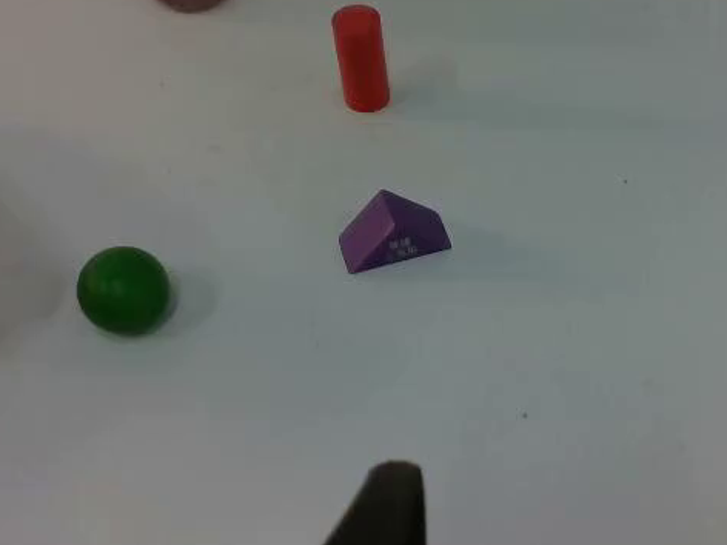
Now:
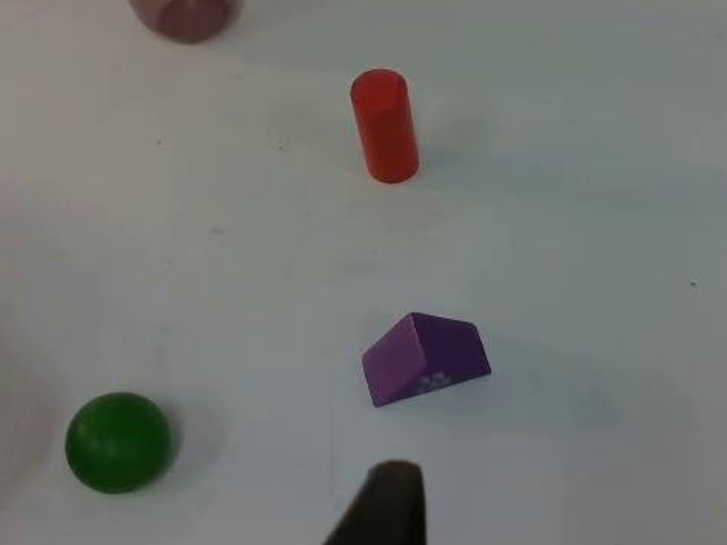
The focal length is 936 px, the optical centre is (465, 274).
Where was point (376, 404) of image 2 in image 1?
[351, 271]
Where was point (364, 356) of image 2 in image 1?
[340, 236]
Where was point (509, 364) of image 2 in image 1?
[467, 245]
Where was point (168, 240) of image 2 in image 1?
[169, 156]
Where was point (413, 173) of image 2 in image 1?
[385, 104]
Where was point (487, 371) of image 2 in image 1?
[448, 247]
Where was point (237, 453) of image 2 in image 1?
[228, 310]
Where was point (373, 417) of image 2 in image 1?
[348, 282]
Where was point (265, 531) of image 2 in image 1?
[252, 366]
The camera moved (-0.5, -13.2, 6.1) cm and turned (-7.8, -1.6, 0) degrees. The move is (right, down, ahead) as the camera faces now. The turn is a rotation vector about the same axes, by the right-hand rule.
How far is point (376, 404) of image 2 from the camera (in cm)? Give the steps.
Same point in image 1: (351, 271)
Lens distortion: small
Without the rotation = (351, 271) rotated by (7.8, 1.6, 0) degrees = (377, 143)
Shift in y = 143 - 404 = -261 px
Pixels from centre = 143 - 274 = -131 px
Depth = (focal length * move down - pixels from centre * move ahead) / shift = (936 * (-13.2) - (-131) * 6.1) / (-261) = (-12355.2 - (-799.1)) / (-261) = -11556.1 / (-261) = 44.3 cm
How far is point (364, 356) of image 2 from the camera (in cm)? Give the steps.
Same point in image 1: (340, 236)
Lens distortion: small
Without the rotation = (340, 236) rotated by (7.8, 1.6, 0) degrees = (365, 107)
Shift in y = 107 - 356 = -249 px
Pixels from centre = 107 - 274 = -167 px
Depth = (focal length * move down - pixels from centre * move ahead) / shift = (936 * (-13.2) - (-167) * 6.1) / (-249) = (-12355.2 - (-1018.7)) / (-249) = -11336.5 / (-249) = 45.5 cm
